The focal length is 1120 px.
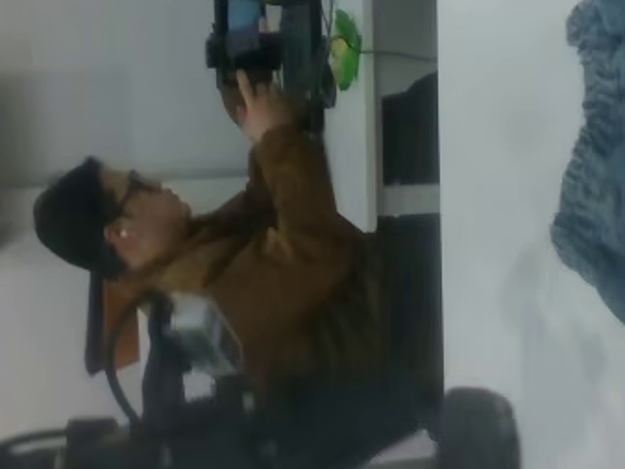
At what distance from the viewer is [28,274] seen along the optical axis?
10.116ft

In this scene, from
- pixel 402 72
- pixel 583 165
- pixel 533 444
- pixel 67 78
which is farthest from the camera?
pixel 67 78

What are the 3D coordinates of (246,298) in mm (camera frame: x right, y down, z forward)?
(-108, 105, 1876)

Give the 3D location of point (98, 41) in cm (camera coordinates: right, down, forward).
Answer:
(-59.2, -53.8, 314.2)

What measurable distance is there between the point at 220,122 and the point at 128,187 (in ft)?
3.928

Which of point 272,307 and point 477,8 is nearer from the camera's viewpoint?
point 477,8

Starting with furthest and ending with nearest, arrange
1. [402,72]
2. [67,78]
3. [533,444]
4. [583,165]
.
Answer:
[67,78], [402,72], [533,444], [583,165]

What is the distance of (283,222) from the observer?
1905 mm

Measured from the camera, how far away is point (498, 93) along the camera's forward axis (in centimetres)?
71.9

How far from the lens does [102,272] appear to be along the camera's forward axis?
210.4 centimetres

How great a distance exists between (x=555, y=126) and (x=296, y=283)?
47.99 inches

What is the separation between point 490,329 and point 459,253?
77mm

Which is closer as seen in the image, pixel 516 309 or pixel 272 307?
pixel 516 309

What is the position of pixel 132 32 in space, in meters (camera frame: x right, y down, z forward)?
(-0.504, -0.568, 3.158)

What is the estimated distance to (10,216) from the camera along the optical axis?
306.6 centimetres

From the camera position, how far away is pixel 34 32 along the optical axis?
10.166 feet

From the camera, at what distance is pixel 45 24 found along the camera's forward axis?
3102 millimetres

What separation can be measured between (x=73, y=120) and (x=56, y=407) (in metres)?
0.785

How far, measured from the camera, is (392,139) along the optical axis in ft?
5.623

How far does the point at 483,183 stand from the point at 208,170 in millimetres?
2551

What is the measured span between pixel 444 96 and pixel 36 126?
2.471 m

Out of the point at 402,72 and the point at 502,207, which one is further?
the point at 402,72

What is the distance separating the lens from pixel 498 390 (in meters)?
0.764
